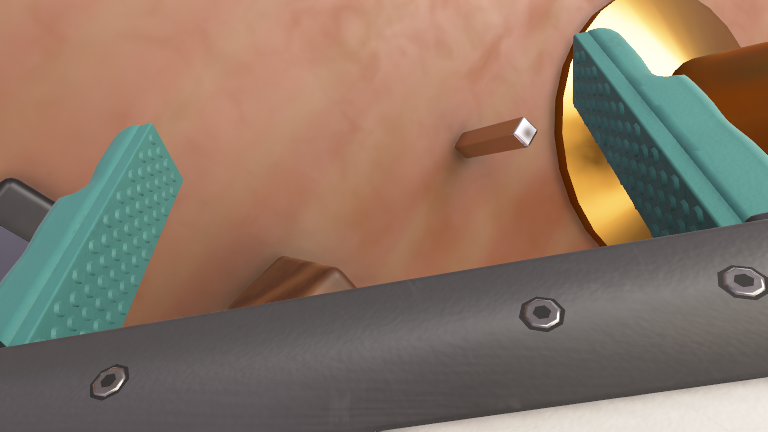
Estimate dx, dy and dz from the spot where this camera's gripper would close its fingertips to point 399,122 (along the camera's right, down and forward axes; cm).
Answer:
(1.5, -2.9, 18.7)

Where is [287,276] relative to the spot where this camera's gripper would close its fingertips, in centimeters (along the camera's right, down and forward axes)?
(-3.9, 5.6, 10.8)

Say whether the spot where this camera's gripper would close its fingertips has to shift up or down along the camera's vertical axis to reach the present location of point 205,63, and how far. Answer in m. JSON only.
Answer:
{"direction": "up", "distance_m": 0.052}

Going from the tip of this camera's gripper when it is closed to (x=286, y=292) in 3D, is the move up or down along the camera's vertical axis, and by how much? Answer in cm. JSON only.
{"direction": "down", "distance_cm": 6.1}

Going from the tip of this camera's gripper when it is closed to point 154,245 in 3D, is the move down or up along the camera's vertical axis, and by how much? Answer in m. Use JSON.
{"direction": "down", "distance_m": 0.035}

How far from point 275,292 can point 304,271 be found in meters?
0.017

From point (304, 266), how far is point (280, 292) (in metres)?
0.016

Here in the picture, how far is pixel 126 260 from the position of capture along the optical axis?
126mm

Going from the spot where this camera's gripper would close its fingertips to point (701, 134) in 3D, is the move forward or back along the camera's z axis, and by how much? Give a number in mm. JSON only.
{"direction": "back", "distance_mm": 53}

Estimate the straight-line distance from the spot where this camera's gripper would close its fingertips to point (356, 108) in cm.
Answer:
17.9

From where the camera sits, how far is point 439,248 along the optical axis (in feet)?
1.141

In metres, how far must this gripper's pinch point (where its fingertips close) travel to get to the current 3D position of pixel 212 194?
0.165

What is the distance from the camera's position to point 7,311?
9.9 cm

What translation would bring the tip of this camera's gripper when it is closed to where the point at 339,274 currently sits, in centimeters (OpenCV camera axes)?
(-1.2, 5.2, 7.6)

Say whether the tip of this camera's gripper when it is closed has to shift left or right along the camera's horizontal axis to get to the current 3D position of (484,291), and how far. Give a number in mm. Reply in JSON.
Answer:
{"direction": "right", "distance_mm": 17}

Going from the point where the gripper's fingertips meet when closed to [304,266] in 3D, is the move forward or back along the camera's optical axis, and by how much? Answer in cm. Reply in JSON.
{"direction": "forward", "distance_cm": 10.2}

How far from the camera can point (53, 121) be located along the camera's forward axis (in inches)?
10.31

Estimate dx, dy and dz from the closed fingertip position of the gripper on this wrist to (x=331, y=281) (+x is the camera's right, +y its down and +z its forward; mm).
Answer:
(-15, 54, 74)

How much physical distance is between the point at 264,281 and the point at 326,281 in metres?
0.068

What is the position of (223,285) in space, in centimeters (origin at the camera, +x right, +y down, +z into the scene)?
(-8.5, 3.7, 29.3)
